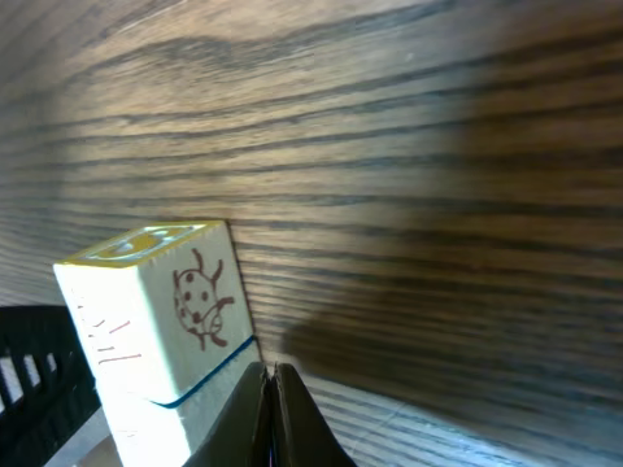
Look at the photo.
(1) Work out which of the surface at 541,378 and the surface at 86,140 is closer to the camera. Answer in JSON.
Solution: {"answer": "surface at 541,378"}
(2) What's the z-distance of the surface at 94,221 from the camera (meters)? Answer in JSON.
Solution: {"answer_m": 0.128}
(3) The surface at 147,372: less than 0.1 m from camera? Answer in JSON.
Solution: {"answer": true}
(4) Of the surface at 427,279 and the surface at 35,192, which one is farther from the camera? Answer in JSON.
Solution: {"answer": "surface at 35,192"}
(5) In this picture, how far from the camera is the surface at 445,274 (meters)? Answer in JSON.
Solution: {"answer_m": 0.077}
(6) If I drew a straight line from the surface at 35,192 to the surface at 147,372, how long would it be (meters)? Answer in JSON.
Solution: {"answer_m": 0.097}
